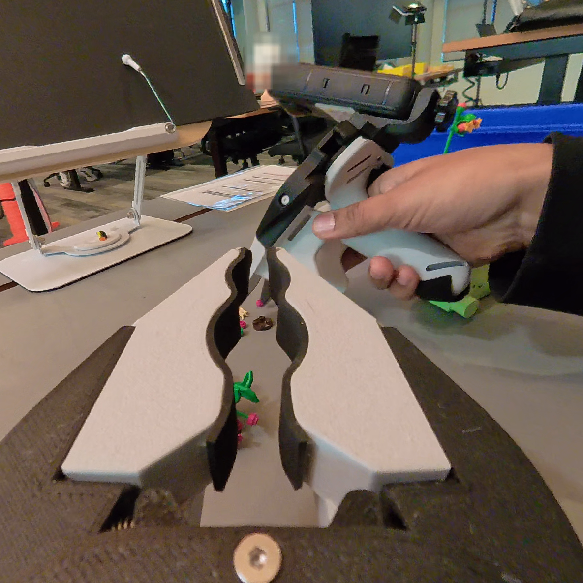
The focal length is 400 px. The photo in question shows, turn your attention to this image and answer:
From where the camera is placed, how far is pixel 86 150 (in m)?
0.39

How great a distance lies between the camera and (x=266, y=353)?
0.29 metres

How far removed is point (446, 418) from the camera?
0.08 meters

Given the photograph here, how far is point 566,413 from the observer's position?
0.744 feet

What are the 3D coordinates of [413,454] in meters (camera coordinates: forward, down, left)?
(0.069, 0.028, -0.020)

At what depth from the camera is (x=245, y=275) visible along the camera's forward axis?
123 mm

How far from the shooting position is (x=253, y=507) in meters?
0.19

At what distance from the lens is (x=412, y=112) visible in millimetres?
244

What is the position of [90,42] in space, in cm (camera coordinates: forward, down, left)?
(41.1, -26.9, 22.0)

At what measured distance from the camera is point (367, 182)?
27.1cm

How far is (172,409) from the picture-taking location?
0.07 metres

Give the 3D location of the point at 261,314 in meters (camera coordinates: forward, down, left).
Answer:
(0.339, 0.020, 0.028)
